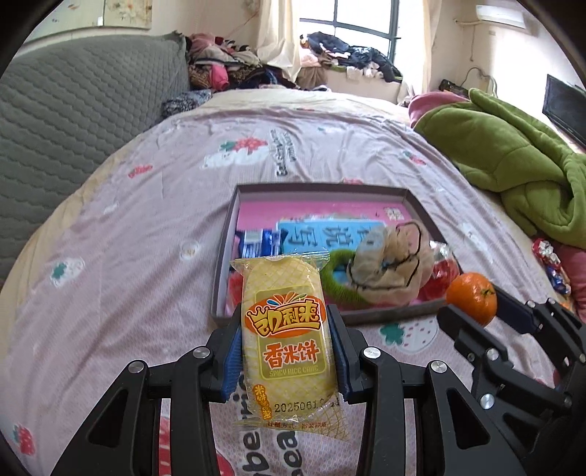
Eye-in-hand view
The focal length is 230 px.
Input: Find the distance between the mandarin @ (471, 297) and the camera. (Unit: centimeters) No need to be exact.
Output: 10 cm
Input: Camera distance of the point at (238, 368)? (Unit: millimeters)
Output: 84 mm
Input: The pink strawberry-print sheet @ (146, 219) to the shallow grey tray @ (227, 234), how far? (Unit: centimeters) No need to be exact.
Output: 16 cm
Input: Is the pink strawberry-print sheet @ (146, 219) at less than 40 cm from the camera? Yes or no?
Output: Yes
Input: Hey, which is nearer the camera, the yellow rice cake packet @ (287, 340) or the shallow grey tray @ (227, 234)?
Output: The yellow rice cake packet
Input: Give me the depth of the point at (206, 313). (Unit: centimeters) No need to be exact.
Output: 22 cm
